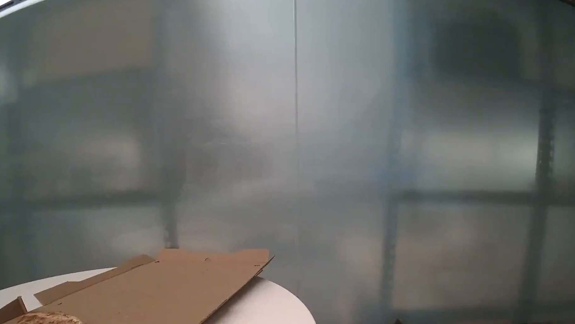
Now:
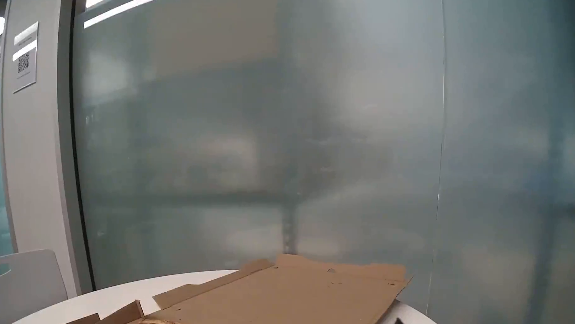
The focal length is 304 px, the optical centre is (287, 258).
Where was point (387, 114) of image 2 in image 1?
[251, 119]
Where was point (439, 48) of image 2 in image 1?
[294, 60]
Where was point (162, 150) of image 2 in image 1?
[40, 153]
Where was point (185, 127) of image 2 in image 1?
[63, 130]
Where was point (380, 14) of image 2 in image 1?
[243, 29]
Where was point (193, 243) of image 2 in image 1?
[75, 245]
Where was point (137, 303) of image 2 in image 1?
[20, 299]
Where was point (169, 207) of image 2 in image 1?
[49, 211]
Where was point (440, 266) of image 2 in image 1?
[305, 250]
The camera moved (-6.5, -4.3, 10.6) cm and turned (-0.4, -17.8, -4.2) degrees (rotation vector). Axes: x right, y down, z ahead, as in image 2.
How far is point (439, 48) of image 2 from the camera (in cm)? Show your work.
In image 1: (294, 60)
Lens distortion: too large to triangulate
Depth ≈ 70.1 cm
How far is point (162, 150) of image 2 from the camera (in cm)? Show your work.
In image 1: (40, 153)
Lens distortion: too large to triangulate
Depth ≈ 104.2 cm
